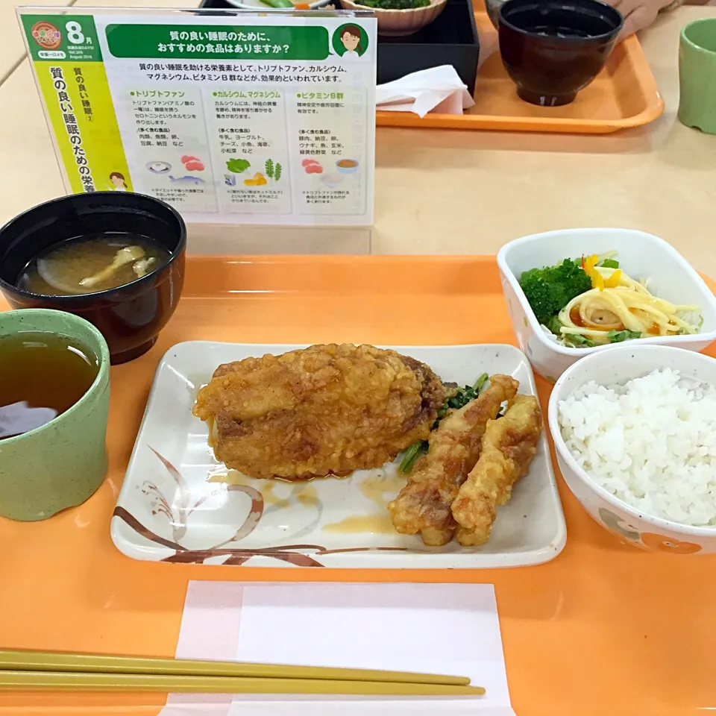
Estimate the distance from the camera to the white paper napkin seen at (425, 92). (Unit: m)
0.673
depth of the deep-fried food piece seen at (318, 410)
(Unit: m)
0.478
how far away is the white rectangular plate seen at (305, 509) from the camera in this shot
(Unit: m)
0.470
